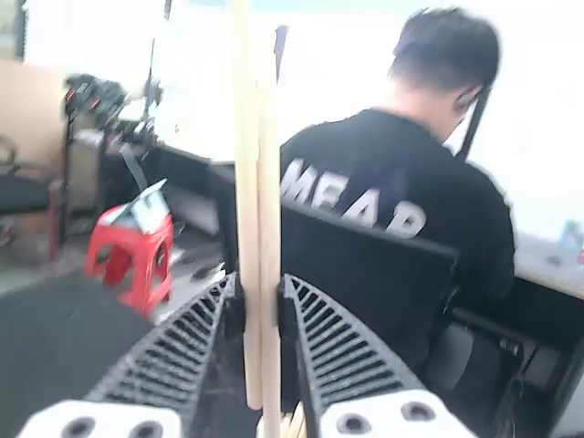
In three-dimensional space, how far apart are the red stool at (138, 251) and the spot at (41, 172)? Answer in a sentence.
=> The estimated distance from the spot at (41, 172) to the red stool at (138, 251) is 0.69 meters.
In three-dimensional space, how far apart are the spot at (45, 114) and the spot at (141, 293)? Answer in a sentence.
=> The estimated distance from the spot at (141, 293) to the spot at (45, 114) is 0.97 meters.
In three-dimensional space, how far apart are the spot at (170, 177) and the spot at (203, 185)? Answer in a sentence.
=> The estimated distance from the spot at (203, 185) to the spot at (170, 177) is 0.20 meters.
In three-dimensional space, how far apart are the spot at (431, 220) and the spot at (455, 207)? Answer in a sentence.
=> The estimated distance from the spot at (455, 207) to the spot at (431, 220) is 0.04 meters.
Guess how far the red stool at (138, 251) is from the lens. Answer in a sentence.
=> The depth of the red stool at (138, 251) is 1.57 meters.
